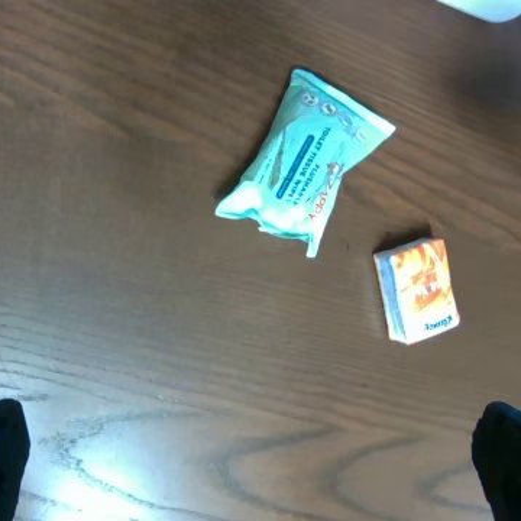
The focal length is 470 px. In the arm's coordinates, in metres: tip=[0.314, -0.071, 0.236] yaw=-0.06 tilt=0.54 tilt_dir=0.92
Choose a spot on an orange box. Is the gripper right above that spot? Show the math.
Orange box: pixel (413, 268)
Going straight down, the gripper lands at: (133, 303)
Error right in the picture ≈ 0.207 m
Error up in the picture ≈ 0.026 m
Picture right, in the arm's axes = (cos(yaw), sin(yaw)) = (cos(-0.06), sin(-0.06)) = (0.998, -0.060)
Picture up, in the arm's axes = (-sin(yaw), cos(yaw)) = (0.060, 0.998)
Move = error right × picture right + error up × picture up = 0.207 × (0.998, -0.060) + 0.026 × (0.060, 0.998) = (0.208, 0.014) m
New position = tip + move = (0.314, -0.071) + (0.208, 0.014) = (0.522, -0.057) m
Length of the move = √(0.208² + 0.014²) = 0.208 m
Lined up (within 0.02 m)? 0.208 ≥ 0.02, so no
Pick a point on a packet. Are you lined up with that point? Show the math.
Packet: pixel (326, 135)
Going straight down, the gripper lands at: (133, 303)
Error right in the picture ≈ 0.124 m
Error up in the picture ≈ 0.119 m
Picture right, in the arm's axes = (cos(yaw), sin(yaw)) = (cos(-0.06), sin(-0.06)) = (0.998, -0.060)
Picture up, in the arm's axes = (-sin(yaw), cos(yaw)) = (0.060, 0.998)
Move = error right × picture right + error up × picture up = 0.124 × (0.998, -0.060) + 0.119 × (0.060, 0.998) = (0.131, 0.111) m
New position = tip + move = (0.314, -0.071) + (0.131, 0.111) = (0.445, 0.040) m
Length of the move = √(0.131² + 0.111²) = 0.172 m
Lined up (within 0.02 m)? 0.172 ≥ 0.02, so no
